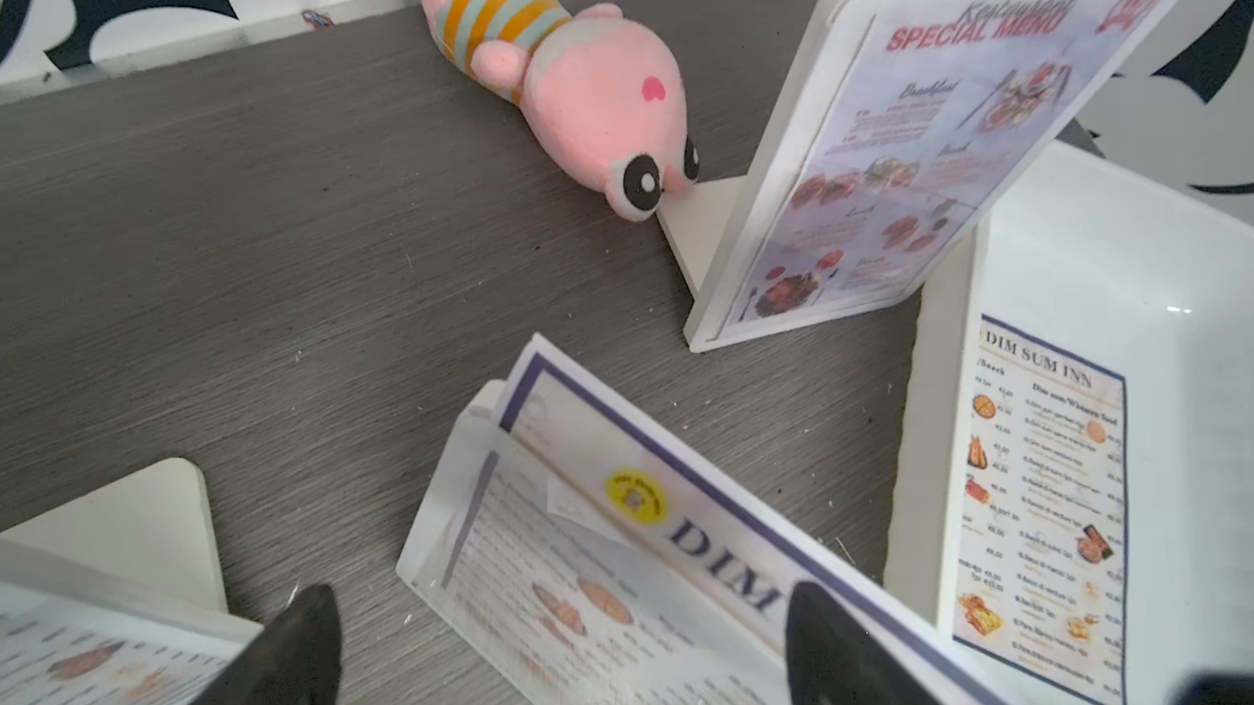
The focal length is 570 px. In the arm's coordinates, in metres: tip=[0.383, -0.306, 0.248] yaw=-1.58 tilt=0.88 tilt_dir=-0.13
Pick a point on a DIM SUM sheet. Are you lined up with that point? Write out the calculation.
DIM SUM sheet: pixel (640, 503)
Where the gripper would land if it went straight down: (510, 588)
Gap right in the picture ≈ 0.021 m
Gap up in the picture ≈ 0.018 m
Picture right, in the arm's axes = (cos(yaw), sin(yaw)) = (cos(-1.58), sin(-1.58)) = (-0.009, -1.000)
Picture up, in the arm's axes = (-sin(yaw), cos(yaw)) = (1.000, -0.009)
Move = gap right · picture right + gap up · picture up = 0.021 · (-0.009, -1.000) + 0.018 · (1.000, -0.009) = (0.018, -0.021) m
Target = tip + move = (0.383, -0.306) + (0.018, -0.021) = (0.401, -0.327) m
Distance to move = √(0.018² + (-0.021)²) = 0.028 m
Lined up (within 0.02 m)? 0.028 ≥ 0.02, so no
